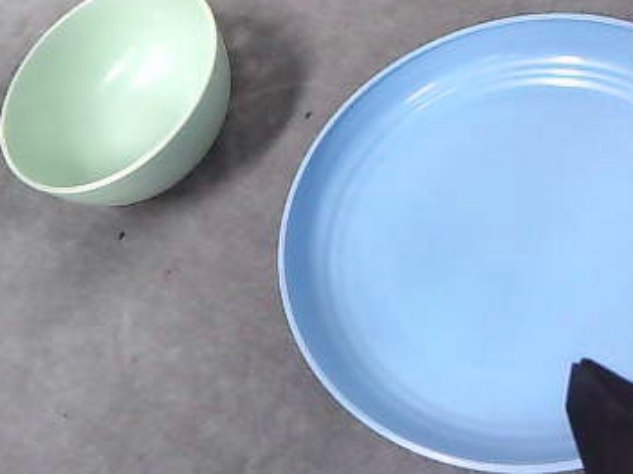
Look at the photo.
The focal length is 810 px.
how wide would u say the bowl is
Report lengths in m. Tell me briefly.
My estimate is 0.130 meters.

Say which is nearer to the lens: the plate or the bowl. Tell me briefly.
The plate, by the look of it.

how far the bowl near (119, 89) from the plate near (541, 237)
Report lengths in m. Tell me briefly.
Roughly 0.267 meters.

